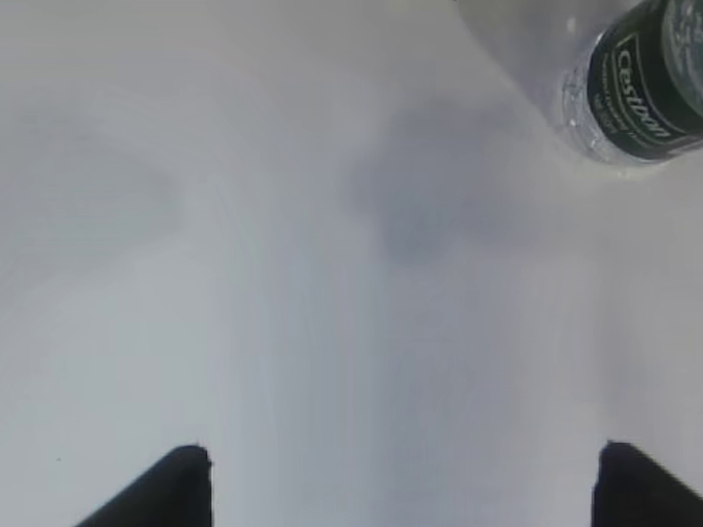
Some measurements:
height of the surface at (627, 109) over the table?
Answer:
5.1 cm
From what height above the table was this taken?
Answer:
28.9 cm
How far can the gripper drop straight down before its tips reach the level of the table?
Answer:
17.2 cm
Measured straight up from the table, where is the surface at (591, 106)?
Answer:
2.9 cm
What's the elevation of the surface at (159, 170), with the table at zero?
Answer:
0.0 cm
